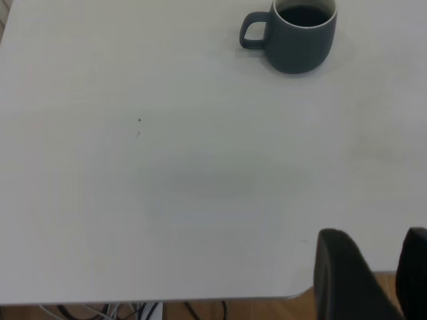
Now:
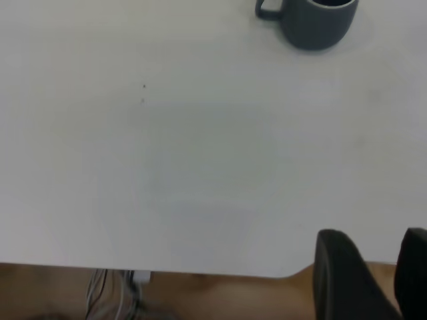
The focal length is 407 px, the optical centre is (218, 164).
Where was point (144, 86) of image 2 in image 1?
[138, 119]
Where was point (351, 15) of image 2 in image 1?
[332, 34]
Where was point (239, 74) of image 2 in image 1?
[229, 100]
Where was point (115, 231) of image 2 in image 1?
[116, 262]
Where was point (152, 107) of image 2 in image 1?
[147, 138]
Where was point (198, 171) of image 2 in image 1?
[196, 195]
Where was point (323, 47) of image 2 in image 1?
[307, 68]
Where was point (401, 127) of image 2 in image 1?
[394, 136]
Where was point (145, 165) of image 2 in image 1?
[143, 194]
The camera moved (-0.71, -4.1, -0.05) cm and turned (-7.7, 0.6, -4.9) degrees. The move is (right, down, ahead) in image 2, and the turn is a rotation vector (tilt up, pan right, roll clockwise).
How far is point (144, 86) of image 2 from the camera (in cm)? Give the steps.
Match in image 1: (138, 119)
Lens distortion: small
Corrected for the turn = (138, 119) rotated by (7.7, -0.6, 4.9) degrees = (138, 55)
Shift in y = 55 - 86 = -31 px
Pixels from centre = 55 - 164 = -109 px
Depth = (focal length × move down - pixels from centre × move ahead) / shift = (407 × (-4.1) - (-109) × (-0.05)) / (-31) = (-1668.7 - 5.45) / (-31) = -1674.15 / (-31) = 54.0 cm
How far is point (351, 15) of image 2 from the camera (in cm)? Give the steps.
Match in image 1: (332, 34)
Lens distortion: small
Corrected for the turn = (332, 34) rotated by (7.7, -0.6, 4.9) degrees = (347, -18)
Shift in y = -18 - 15 = -33 px
Pixels from centre = -18 - 164 = -182 px
Depth = (focal length × move down - pixels from centre × move ahead) / shift = (407 × (-4.1) - (-182) × (-0.05)) / (-33) = (-1668.7 - 9.1) / (-33) = -1677.8 / (-33) = 50.8 cm
